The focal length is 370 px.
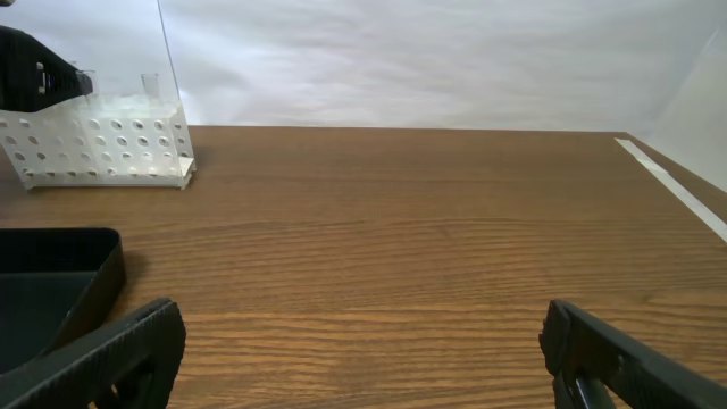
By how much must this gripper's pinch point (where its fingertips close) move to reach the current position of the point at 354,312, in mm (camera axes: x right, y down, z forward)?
(-8, 57, 208)

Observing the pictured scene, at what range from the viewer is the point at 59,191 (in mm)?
420

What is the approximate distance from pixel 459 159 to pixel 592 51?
0.291m

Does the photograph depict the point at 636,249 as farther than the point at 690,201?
No

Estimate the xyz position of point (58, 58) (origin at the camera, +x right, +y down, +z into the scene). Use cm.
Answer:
(-29.2, -14.4, 35.2)

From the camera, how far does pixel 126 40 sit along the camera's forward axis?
1.693ft

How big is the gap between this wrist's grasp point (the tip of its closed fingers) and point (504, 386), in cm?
21.2

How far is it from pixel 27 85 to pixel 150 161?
0.120 meters

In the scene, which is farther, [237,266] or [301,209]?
[301,209]

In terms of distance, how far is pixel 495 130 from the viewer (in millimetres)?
654

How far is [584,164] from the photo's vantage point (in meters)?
0.564

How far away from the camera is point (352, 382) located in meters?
0.255

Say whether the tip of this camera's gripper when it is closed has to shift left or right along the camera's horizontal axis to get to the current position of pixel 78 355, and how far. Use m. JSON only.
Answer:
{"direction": "left", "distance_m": 0.051}

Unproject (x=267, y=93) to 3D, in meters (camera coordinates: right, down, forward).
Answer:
(-0.151, -0.179, 0.578)

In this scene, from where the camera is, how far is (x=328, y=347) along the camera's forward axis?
10.89 inches

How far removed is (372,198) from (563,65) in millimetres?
414

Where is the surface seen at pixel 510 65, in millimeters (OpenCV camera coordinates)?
(234, -229, 590)

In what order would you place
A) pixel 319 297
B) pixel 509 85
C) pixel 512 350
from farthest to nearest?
pixel 509 85 → pixel 319 297 → pixel 512 350

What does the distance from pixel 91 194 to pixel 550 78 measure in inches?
26.69

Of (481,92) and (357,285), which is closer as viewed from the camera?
(357,285)

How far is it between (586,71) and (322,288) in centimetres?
57.6

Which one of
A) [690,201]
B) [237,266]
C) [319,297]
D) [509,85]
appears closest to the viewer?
[319,297]

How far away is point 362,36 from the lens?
54.6 centimetres

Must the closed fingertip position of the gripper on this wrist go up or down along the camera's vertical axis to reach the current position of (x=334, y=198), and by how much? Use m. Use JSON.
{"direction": "up", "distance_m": 0.041}

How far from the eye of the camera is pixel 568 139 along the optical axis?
0.640 meters

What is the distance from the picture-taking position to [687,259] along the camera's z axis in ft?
1.276
